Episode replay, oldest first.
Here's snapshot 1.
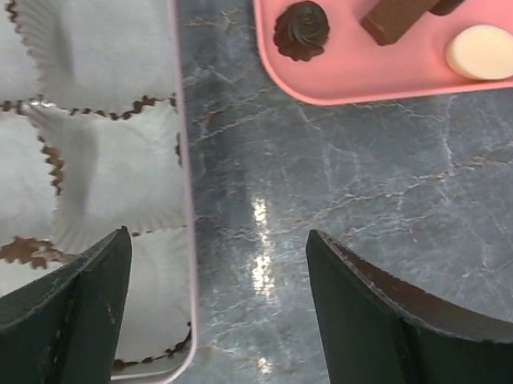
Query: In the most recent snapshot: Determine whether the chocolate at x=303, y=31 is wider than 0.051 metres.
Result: nope
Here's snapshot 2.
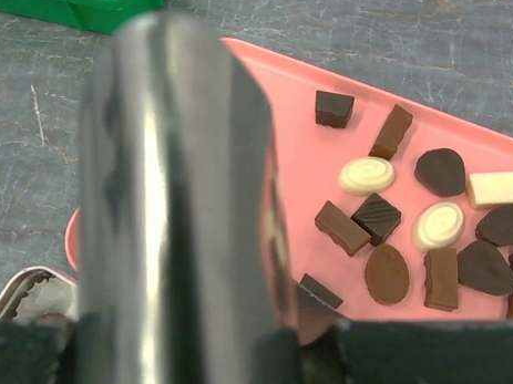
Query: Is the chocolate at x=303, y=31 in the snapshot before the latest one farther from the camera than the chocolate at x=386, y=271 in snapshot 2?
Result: nope
